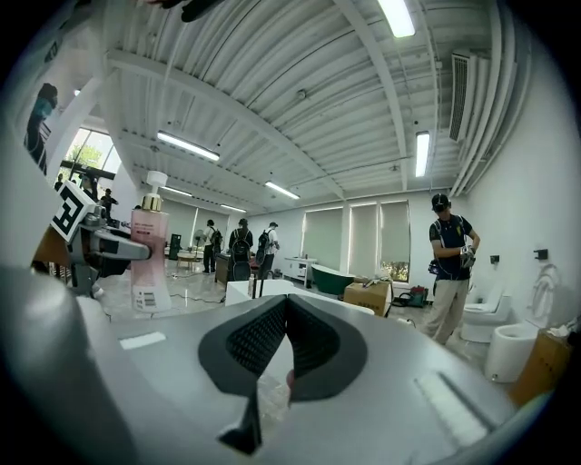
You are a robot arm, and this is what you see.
**Question:** In terms of distance to the camera, which is greater: the surface at [350, 209] or the surface at [399, 281]? Answer in JSON.
**Answer:** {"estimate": "surface at [350, 209]"}

**Question:** How far off is the surface at [201, 196] from whoever took this picture? In m, please. Answer in JSON.
**Answer:** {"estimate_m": 4.57}

**Question:** Between the surface at [399, 281] and the surface at [350, 123], how far is it? In m, please. Answer in JSON.
**Answer:** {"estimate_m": 3.50}

**Question:** depth of the surface at [179, 226]
In m, please. Answer in JSON.
**Answer:** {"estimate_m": 4.72}

